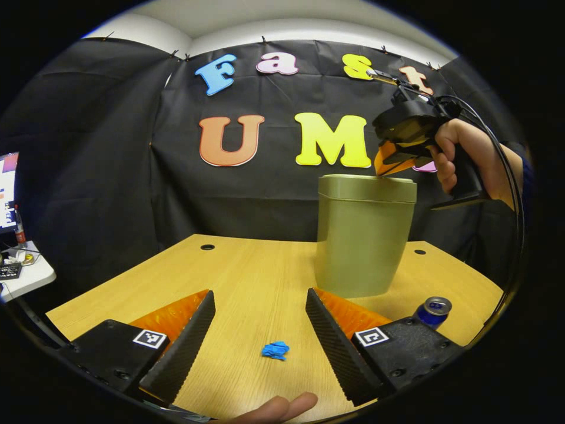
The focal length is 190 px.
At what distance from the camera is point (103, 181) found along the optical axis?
0.476 meters

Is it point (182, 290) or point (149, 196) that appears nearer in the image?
point (182, 290)

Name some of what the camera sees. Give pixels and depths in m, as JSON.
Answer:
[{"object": "table", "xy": [253, 271], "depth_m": 0.453}]

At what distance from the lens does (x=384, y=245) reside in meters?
0.309

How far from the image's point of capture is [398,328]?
0.066 m

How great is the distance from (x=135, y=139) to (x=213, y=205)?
20.79 inches

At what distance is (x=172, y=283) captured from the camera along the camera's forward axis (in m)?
0.346

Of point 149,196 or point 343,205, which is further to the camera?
point 149,196

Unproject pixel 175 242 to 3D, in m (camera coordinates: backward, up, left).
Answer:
(-0.789, -0.165, 0.510)

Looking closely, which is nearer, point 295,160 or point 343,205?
point 343,205

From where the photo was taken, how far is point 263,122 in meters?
0.742

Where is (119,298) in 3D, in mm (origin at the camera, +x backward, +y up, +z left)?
(-234, -203, 326)

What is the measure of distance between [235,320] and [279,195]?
1.938 ft

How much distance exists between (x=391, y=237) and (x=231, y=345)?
337 mm

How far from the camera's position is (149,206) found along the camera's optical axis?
2.343 ft

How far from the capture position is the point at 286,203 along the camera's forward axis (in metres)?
0.778

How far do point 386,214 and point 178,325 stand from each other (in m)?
0.338

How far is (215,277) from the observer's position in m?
0.405
